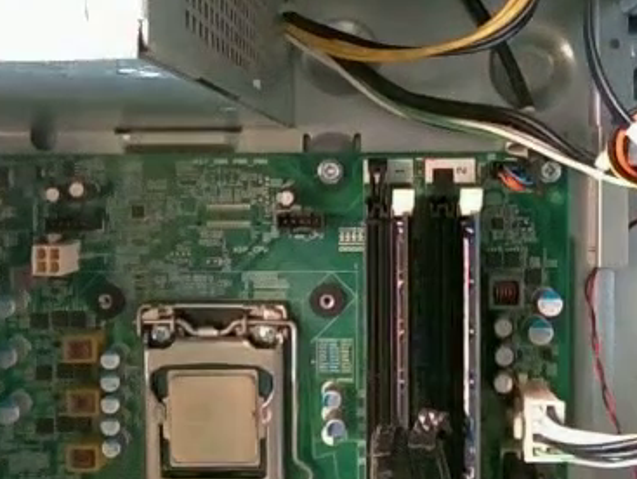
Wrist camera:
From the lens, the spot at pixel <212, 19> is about 12.4 cm away.
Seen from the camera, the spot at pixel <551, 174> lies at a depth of 22.4 cm.
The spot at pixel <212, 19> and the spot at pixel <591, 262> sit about 16.7 cm from each other.
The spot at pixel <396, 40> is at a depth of 23.5 cm.
